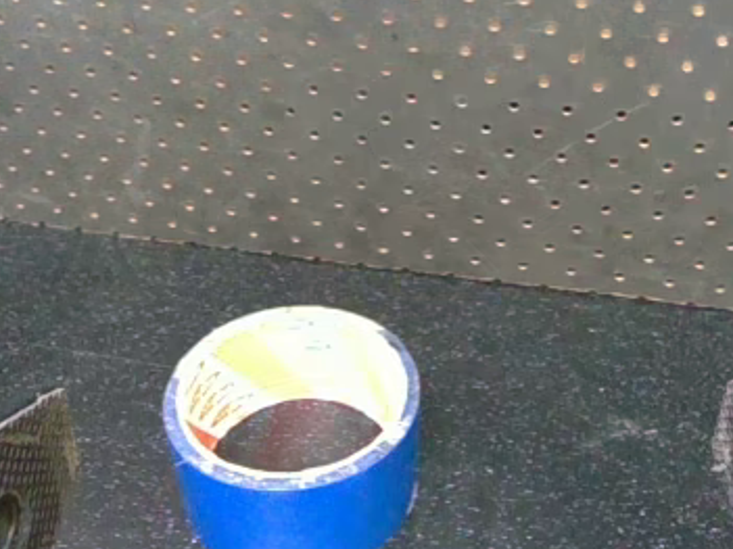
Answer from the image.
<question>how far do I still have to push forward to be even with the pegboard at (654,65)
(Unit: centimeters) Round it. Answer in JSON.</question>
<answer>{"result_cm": 24}</answer>
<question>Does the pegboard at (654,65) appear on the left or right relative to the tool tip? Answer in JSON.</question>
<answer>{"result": "right"}</answer>
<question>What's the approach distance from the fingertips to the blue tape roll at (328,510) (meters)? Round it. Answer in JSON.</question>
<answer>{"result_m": 0.07}</answer>
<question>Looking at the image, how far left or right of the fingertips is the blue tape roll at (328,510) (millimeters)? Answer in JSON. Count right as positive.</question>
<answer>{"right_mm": -24}</answer>
